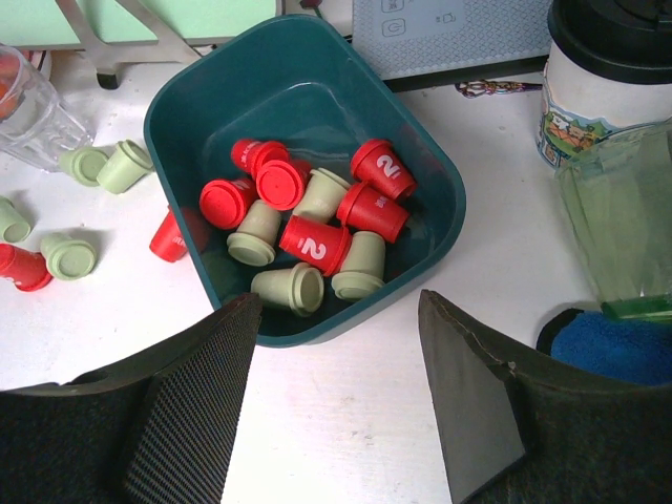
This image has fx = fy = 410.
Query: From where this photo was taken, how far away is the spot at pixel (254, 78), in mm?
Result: 353 mm.
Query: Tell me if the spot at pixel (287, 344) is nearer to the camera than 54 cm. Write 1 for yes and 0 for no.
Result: 1
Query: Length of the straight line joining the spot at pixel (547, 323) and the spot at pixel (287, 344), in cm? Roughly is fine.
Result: Estimated: 16 cm.
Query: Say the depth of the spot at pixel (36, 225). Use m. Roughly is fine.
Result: It's about 0.39 m away.
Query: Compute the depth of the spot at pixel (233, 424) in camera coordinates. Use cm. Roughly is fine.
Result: About 12 cm from the camera.
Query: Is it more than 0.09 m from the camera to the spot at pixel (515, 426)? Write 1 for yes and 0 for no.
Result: 0
